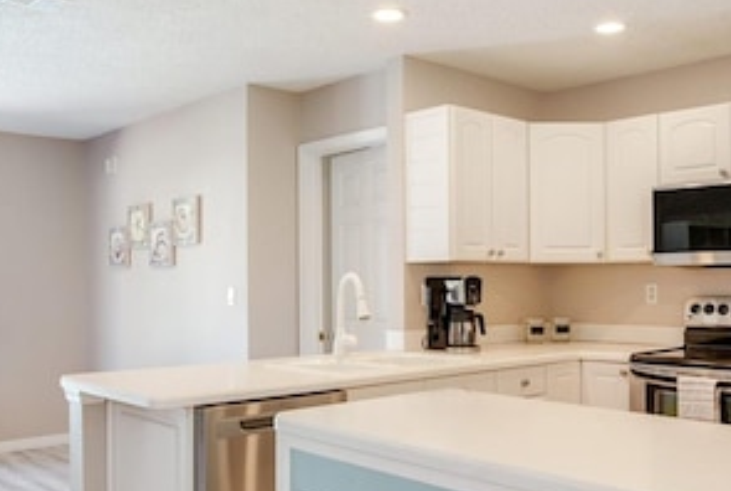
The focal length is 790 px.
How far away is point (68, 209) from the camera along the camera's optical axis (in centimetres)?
656

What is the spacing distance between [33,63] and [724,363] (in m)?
3.88

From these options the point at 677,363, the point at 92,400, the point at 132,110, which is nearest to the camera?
the point at 92,400

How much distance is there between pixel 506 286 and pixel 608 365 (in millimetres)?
934

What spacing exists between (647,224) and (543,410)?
256cm

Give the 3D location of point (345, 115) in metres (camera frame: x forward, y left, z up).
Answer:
(4.80, 0.12, 0.78)

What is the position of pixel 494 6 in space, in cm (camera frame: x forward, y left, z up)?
(352, -57, 105)

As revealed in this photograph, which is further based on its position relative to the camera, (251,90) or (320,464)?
(251,90)

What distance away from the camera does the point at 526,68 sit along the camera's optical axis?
458 centimetres

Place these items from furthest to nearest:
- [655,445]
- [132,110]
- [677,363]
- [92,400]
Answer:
1. [132,110]
2. [677,363]
3. [92,400]
4. [655,445]

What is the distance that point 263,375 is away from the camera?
3.09 metres

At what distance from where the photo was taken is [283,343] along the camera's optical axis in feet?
16.3

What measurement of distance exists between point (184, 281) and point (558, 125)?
2676 millimetres

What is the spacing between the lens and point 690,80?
176 inches

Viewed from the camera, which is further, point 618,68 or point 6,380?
point 6,380

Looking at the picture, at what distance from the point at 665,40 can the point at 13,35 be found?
3227 mm

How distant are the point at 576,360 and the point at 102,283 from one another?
13.0ft

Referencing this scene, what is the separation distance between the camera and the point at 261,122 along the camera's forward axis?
16.2 feet

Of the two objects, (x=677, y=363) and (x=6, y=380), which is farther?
(x=6, y=380)

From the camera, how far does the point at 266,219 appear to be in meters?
4.90

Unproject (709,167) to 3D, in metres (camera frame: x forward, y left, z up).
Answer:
(4.07, -1.78, 0.40)

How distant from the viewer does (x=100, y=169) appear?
21.3ft

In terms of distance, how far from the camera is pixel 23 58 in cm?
428
